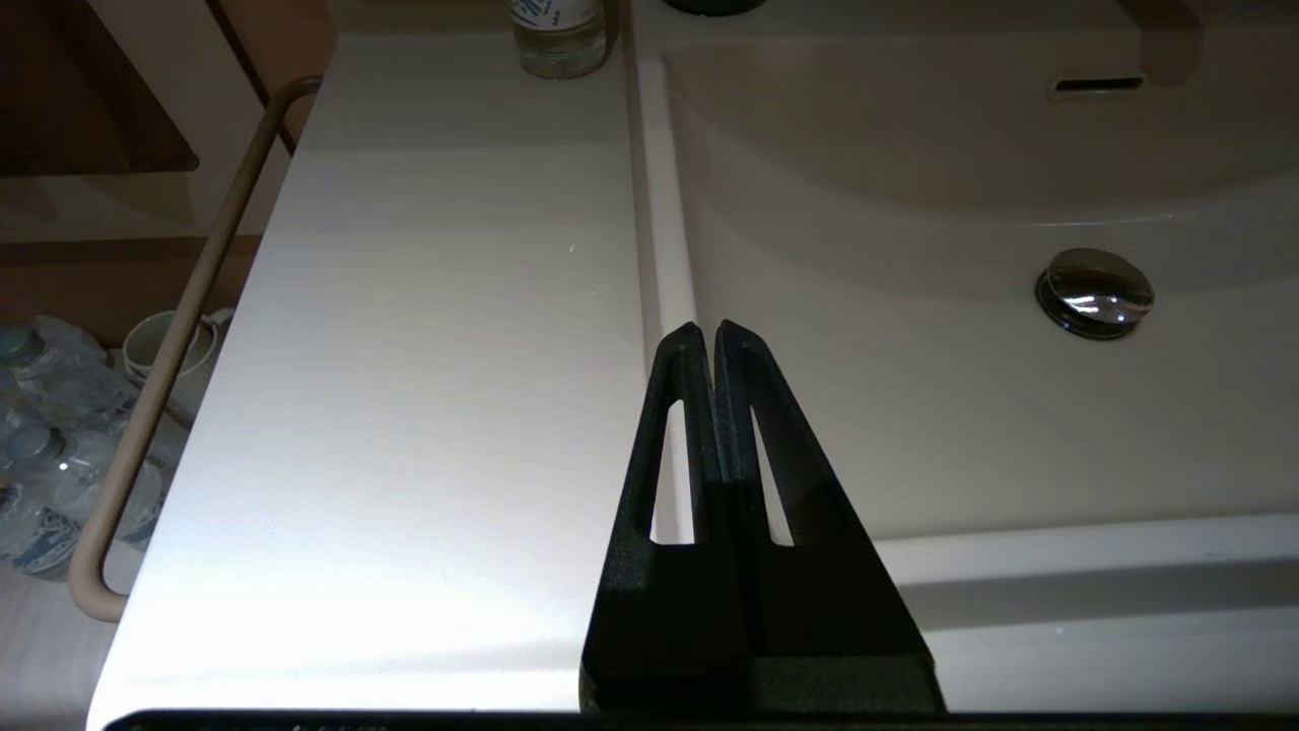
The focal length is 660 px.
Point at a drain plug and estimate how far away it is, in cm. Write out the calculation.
Position in the image: (1094, 291)
Endpoints: (1050, 261), (1136, 325)
Size in the image = √((1136 - 1050)² + (325 - 261)²) = 107 px
True size ≈ 6.9 cm
Distance from the camera = focal length · true size / size in the image = 660 · 6.9 / 107 = 42.6 cm
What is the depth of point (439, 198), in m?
0.469
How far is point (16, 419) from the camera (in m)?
0.836
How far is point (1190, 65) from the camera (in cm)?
46.6
